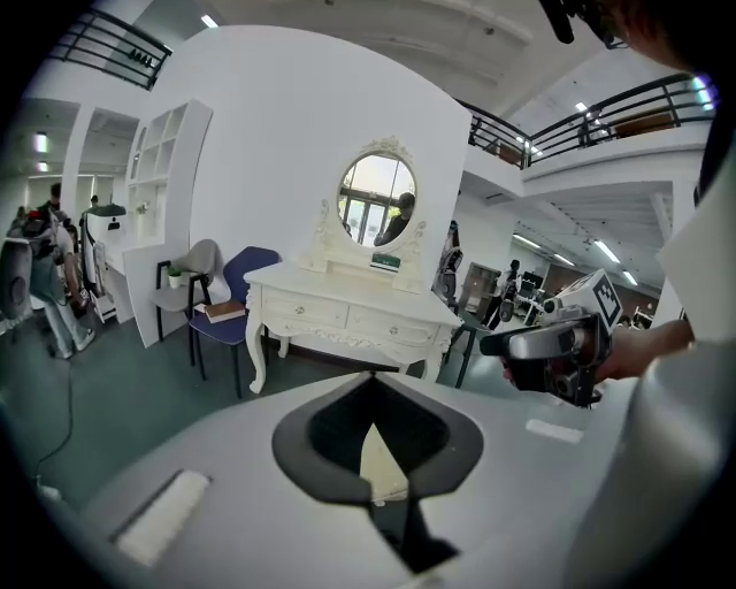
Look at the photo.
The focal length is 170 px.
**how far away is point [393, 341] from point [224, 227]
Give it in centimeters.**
134.4

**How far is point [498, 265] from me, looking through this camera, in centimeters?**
377.5

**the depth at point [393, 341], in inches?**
28.3

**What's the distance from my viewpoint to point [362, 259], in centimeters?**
97.6

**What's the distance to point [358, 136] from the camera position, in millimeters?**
807

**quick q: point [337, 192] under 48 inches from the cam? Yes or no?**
Yes

